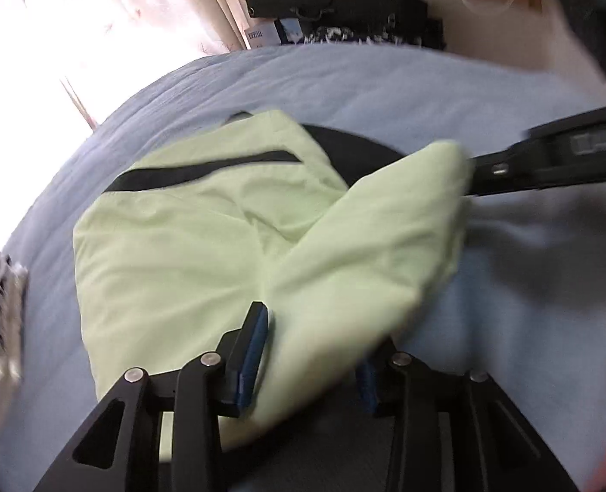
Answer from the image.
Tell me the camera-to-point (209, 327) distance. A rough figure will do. Maybe 135mm.
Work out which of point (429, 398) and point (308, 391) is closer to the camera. It looks like point (429, 398) is nearer.
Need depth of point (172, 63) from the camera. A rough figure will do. The depth is 1009mm.
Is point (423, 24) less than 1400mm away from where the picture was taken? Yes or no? yes
